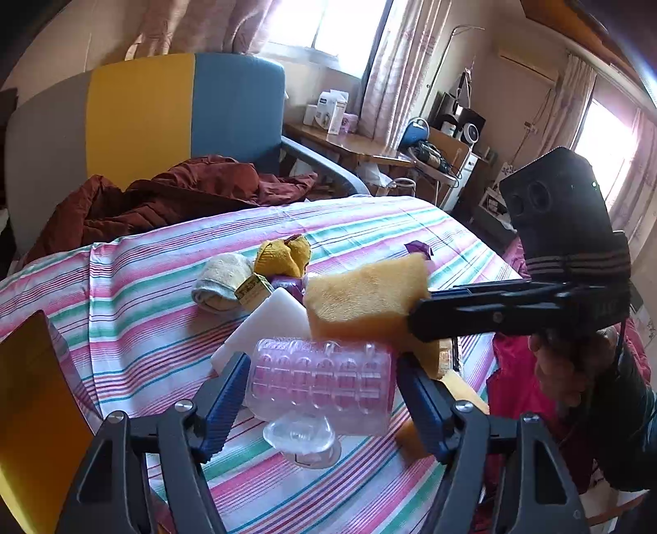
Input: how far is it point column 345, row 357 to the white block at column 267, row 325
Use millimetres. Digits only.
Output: 109
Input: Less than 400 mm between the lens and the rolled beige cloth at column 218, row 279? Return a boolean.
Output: true
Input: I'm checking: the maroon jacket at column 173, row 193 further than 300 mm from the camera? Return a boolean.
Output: true
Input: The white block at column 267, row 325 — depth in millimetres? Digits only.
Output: 206
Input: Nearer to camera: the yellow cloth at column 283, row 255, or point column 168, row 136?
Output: yellow cloth at column 283, row 255
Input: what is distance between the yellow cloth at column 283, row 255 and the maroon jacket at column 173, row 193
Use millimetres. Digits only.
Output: 301
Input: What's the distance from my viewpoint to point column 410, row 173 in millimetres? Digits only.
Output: 1643
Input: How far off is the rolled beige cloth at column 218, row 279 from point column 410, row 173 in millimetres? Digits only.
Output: 1787
